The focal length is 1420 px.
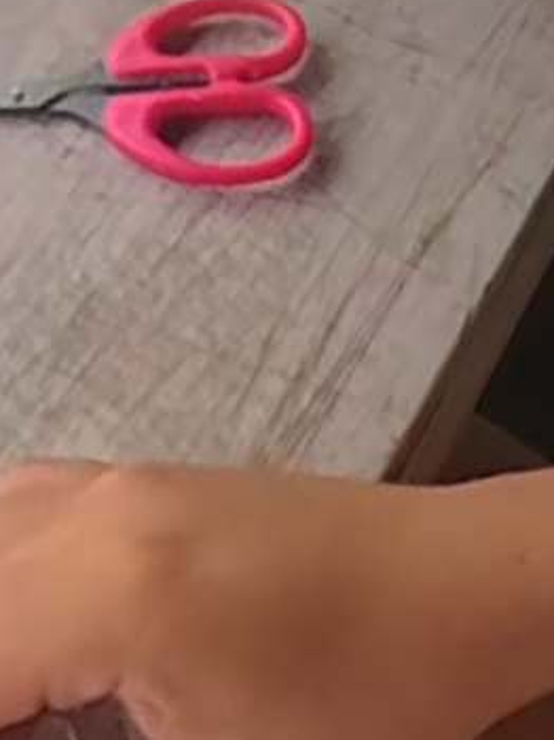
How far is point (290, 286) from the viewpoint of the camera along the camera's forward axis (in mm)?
350

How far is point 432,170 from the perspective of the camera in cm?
36.7

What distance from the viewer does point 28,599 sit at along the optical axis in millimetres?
246

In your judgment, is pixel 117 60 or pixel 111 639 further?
pixel 117 60

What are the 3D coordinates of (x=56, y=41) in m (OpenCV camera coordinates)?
(-0.060, -0.089, 0.385)

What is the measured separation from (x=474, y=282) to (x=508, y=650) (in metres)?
0.117

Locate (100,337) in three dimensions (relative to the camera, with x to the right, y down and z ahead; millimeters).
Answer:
(-41, -8, 342)

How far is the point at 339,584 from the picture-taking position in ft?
0.826

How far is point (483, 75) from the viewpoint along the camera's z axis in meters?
0.382

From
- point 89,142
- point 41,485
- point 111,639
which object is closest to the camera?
point 111,639

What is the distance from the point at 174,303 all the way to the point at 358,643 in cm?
12.2

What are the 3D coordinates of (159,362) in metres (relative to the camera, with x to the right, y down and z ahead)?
(-0.027, -0.002, 0.339)

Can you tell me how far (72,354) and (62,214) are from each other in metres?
0.040

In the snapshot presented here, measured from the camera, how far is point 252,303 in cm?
34.7

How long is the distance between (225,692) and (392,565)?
0.037 meters

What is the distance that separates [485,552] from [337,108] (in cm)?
14.9

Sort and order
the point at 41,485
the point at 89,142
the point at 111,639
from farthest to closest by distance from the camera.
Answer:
1. the point at 89,142
2. the point at 41,485
3. the point at 111,639

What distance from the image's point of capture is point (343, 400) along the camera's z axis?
0.336 metres

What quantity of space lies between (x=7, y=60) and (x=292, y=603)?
0.641 ft

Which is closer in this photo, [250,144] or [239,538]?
[239,538]

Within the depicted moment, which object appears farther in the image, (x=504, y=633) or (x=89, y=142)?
(x=89, y=142)

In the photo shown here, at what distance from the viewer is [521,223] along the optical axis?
36.4cm

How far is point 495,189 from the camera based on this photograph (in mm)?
367
